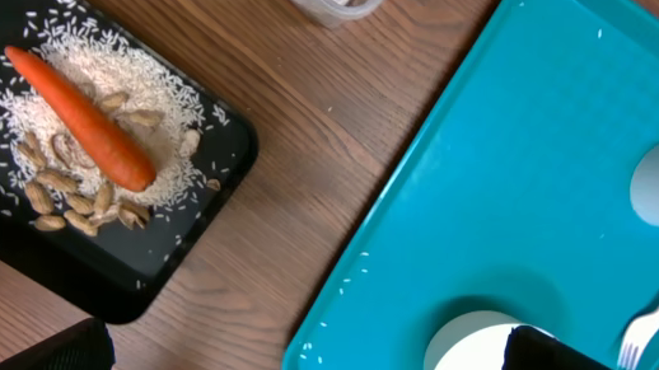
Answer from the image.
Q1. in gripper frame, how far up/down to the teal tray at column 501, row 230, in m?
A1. 0.106 m down.

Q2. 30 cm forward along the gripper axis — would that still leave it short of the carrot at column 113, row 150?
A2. No.

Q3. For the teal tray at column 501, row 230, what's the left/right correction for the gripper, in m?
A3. 0.161 m to the right.

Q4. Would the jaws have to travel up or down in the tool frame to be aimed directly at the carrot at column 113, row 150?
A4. Down.

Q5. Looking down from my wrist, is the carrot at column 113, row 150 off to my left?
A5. Yes.

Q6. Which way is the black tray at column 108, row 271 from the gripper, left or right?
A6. Left.

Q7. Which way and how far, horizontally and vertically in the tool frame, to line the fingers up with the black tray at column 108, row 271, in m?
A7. 0.163 m to the left and 0.129 m down.

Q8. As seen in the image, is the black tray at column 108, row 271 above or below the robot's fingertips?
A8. Above.

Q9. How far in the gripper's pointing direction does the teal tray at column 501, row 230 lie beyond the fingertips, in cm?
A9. ~22.8 cm.

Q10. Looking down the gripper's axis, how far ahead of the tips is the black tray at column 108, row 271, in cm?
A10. ~20.1 cm.

